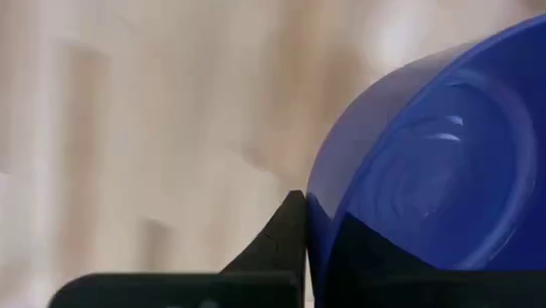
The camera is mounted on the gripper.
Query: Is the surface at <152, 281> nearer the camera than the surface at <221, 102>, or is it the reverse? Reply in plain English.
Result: Of the surface at <152, 281> and the surface at <221, 102>, the one in front from the camera's view is the surface at <152, 281>.
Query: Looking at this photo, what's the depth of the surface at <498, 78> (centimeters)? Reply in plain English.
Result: Looking through the camera, the surface at <498, 78> is about 11.7 centimetres away.
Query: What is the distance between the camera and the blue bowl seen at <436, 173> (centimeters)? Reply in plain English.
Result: The camera depth at the blue bowl seen at <436, 173> is 13.4 centimetres.
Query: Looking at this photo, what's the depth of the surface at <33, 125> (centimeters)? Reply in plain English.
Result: In this image, the depth of the surface at <33, 125> is roughly 30.5 centimetres.
